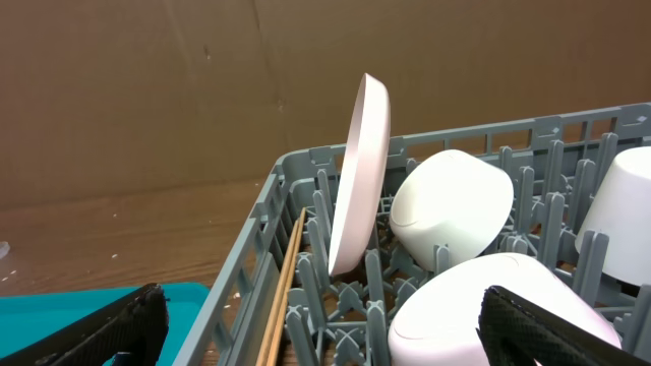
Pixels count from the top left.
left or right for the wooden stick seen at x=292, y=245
Left
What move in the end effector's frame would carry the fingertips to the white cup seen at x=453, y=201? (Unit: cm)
Right by 10.5 cm / down by 5.5 cm / forward by 16.5 cm
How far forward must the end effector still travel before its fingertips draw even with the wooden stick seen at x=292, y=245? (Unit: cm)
24.7 cm
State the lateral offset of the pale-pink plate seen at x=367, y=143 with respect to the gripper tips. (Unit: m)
Right by 0.029 m
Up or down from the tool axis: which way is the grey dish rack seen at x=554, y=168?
Down
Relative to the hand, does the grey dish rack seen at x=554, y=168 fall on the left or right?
Right
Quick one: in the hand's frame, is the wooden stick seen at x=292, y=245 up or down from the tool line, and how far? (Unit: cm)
Down by 15.6 cm
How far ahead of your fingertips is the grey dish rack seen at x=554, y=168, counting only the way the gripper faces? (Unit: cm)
27.4 cm
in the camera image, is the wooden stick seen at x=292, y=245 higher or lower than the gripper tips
Higher
